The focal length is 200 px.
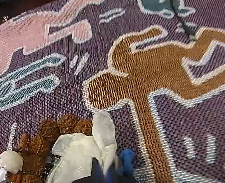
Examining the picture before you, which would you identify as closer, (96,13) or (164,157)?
(164,157)

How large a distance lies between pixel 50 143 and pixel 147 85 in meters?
0.104

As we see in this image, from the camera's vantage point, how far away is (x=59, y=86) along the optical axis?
21.0 cm

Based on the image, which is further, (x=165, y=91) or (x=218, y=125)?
(x=165, y=91)

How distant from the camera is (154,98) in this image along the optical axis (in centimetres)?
17.5

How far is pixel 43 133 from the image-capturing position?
157mm

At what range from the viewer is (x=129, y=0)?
0.941 feet

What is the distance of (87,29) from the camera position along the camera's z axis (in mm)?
270

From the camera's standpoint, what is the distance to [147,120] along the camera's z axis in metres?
0.163

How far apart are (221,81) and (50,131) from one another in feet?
0.544

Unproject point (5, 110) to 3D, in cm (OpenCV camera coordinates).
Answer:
(-12.8, 2.1, 20.9)

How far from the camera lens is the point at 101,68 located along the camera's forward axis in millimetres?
213

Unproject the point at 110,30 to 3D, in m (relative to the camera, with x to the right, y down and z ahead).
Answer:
(-0.002, -0.082, 0.255)

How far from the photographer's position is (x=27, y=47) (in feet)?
0.925

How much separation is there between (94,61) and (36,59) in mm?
90

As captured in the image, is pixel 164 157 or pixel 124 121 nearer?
pixel 164 157

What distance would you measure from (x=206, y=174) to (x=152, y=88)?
0.092m
